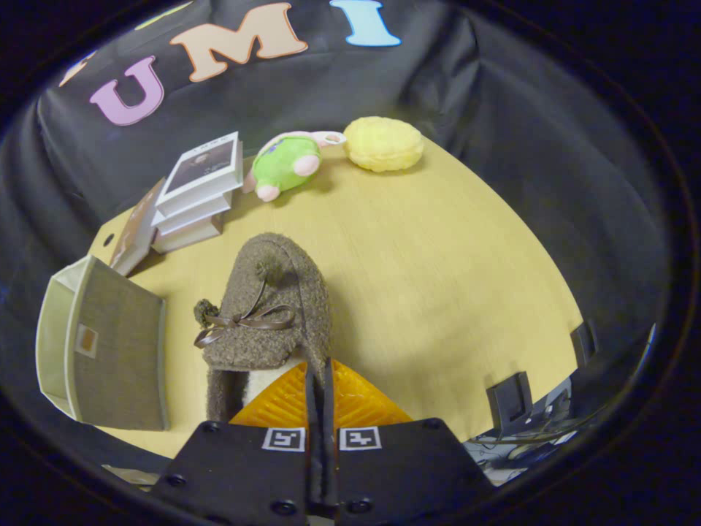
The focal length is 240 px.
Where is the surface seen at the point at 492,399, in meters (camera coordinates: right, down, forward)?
(0.173, 0.176, 0.198)

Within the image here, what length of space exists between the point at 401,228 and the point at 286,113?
1.948 feet

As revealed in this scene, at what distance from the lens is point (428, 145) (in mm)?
515

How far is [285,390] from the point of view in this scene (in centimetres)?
10.2

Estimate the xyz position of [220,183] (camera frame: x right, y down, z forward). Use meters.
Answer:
(-0.214, -0.158, 0.343)

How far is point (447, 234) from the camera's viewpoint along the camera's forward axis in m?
0.355

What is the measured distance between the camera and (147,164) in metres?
0.555

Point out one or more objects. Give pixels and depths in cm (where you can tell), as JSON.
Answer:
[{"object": "box", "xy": [101, 343]}, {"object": "table", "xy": [434, 256], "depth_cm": 33.5}, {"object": "shoe", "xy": [269, 314], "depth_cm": 14.1}]

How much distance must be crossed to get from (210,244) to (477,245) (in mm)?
455

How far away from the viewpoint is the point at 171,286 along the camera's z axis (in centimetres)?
33.9

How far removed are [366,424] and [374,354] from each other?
0.648 ft

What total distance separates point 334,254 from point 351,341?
0.146m

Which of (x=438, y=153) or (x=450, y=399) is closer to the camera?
(x=450, y=399)

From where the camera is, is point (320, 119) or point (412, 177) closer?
point (412, 177)

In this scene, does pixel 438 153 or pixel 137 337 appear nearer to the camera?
pixel 137 337

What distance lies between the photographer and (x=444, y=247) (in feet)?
1.123

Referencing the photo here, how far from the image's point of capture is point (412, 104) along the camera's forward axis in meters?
0.589

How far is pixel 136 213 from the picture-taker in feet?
1.354
